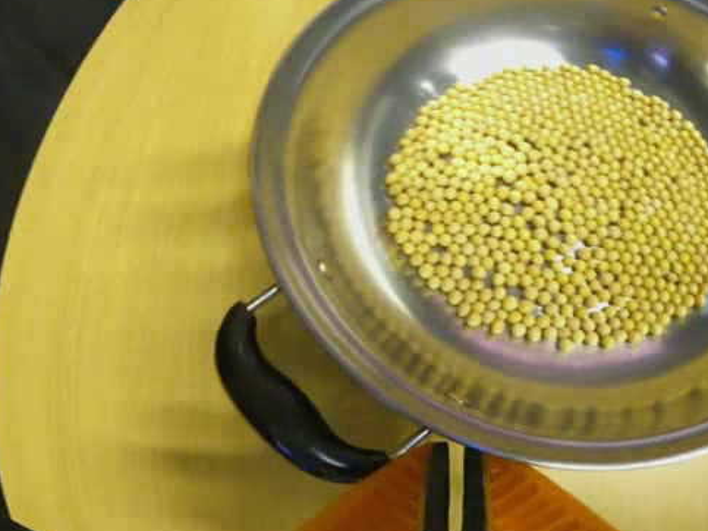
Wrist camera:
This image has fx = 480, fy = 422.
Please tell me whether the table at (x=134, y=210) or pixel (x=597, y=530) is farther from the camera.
I'd go with the table at (x=134, y=210).
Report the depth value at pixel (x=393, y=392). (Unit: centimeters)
About 13 centimeters from the camera.
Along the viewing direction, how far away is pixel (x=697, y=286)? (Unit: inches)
About 7 inches from the camera.
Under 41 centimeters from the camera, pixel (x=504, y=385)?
Yes
